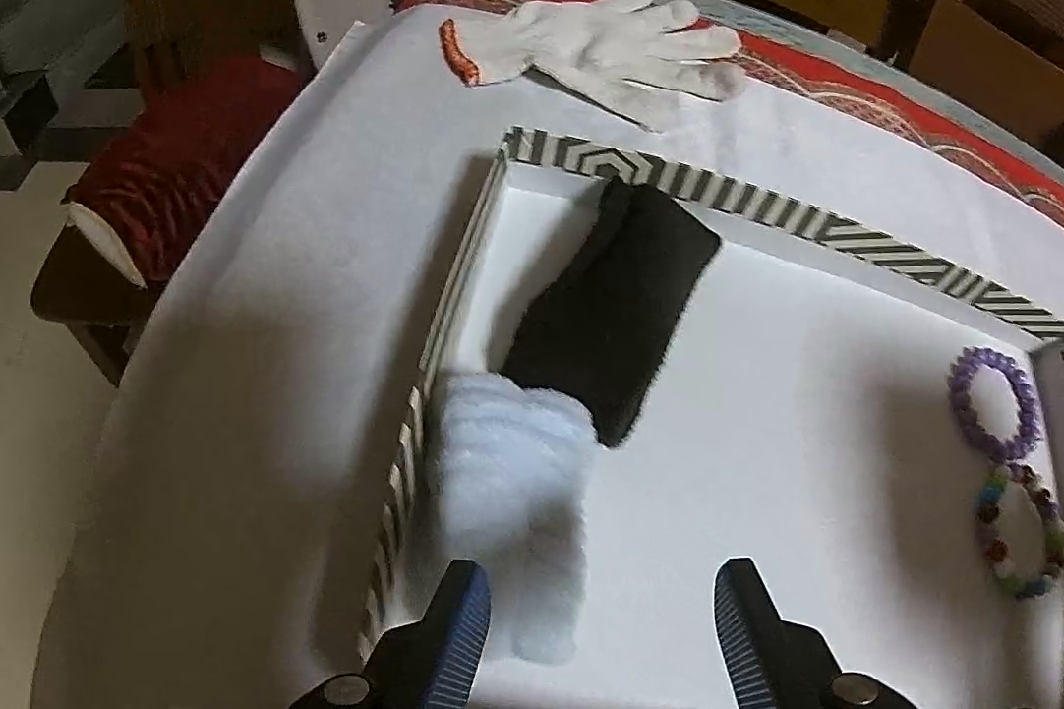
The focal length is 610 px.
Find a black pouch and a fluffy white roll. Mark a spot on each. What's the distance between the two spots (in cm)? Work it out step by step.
Black pouch: at (615, 311), depth ≈ 20.6 cm
Fluffy white roll: at (511, 488), depth ≈ 16.7 cm
Offset in the image plane ≈ 6.4 cm
Depth offset = 20.6 − 16.7 = 3.9 cm
Distance = √(offset in the image plane² + depth offset²) = √(6.4² + 3.9²) = 7.5 cm
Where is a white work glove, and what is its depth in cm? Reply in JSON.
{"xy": [624, 45], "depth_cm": 31.9}
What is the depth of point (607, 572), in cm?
19.8
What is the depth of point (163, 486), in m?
0.17
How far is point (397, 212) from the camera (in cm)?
24.2
